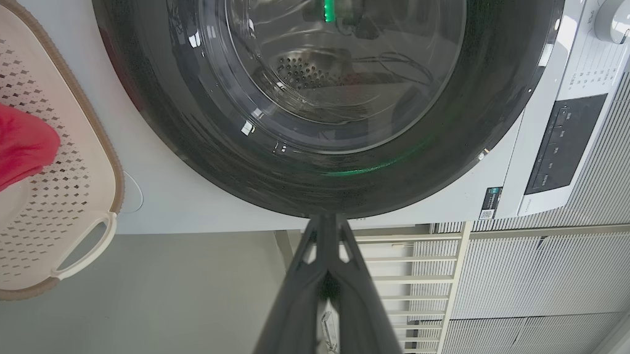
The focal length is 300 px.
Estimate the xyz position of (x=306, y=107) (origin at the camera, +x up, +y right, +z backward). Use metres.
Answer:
(0.098, -0.010, -0.428)

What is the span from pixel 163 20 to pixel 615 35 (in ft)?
1.71

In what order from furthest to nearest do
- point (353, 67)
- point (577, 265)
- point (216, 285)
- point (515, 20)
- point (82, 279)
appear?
point (577, 265) > point (216, 285) > point (82, 279) > point (353, 67) > point (515, 20)

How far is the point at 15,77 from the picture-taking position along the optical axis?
387mm

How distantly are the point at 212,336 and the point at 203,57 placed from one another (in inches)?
35.89

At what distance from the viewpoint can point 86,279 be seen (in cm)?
55.2

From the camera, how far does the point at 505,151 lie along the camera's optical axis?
16.34 inches

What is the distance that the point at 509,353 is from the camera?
2207 millimetres

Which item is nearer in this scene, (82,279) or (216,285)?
(82,279)

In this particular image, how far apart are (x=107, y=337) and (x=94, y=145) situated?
1.302 feet

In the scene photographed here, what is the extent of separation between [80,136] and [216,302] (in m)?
0.75

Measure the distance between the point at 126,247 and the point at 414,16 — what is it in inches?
27.30

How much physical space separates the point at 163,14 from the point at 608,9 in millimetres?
505

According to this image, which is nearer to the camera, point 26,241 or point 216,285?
point 26,241

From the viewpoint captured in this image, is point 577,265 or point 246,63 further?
point 577,265

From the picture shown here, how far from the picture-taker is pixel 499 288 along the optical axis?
72.99 inches

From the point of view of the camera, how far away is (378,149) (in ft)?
1.35

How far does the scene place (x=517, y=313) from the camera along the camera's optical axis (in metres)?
1.94

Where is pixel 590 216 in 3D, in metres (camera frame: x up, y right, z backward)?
(-0.205, 1.454, -1.414)

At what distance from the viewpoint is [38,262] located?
364mm

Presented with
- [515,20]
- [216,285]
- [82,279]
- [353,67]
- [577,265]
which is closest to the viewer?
[515,20]

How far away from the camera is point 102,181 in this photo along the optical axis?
0.46 meters

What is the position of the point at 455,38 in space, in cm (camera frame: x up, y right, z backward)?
(16.2, 16.4, -33.9)
